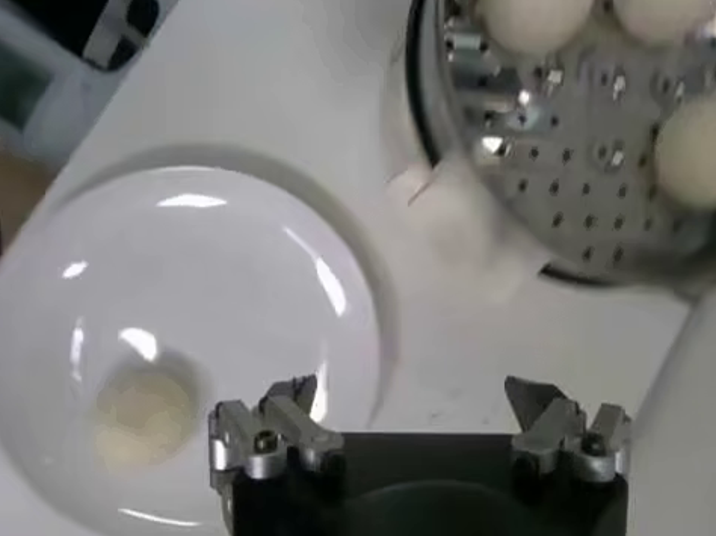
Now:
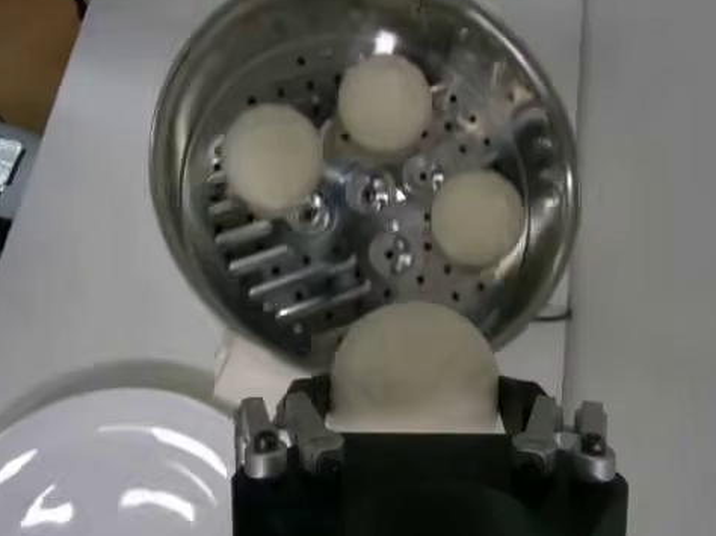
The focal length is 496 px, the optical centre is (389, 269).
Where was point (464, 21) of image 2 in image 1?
out of view
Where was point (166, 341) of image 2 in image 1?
[310, 155]
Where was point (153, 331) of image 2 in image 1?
[301, 139]
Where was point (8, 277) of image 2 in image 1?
[182, 22]
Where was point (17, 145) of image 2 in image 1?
out of view
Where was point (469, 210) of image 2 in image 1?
out of view
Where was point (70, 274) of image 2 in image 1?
[242, 46]
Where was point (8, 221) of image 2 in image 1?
out of view
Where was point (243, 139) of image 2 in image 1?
out of view
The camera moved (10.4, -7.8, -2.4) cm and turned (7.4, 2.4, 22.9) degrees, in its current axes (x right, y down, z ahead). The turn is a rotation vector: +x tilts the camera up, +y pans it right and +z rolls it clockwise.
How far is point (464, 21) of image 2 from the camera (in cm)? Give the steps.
Match in image 1: out of view, so can't triangulate
Depth by eye ~ 38.1 cm
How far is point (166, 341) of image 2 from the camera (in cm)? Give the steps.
Match in image 1: (310, 155)
Lens distortion: small
With the camera's turn undone = (310, 155) rotated by (-7.4, -2.4, -22.9) degrees = (265, 262)
Parallax in x = 265 - 166 = 99 px
Pixels from centre = 265 - 389 = -124 px
Depth = (focal length * move right - pixels from centre * move ahead) / parallax = (496 * 10.4 - (-124) * (-2.4)) / 99 = (5158.4 - 297.6) / 99 = 4860.8 / 99 = 49.1 cm
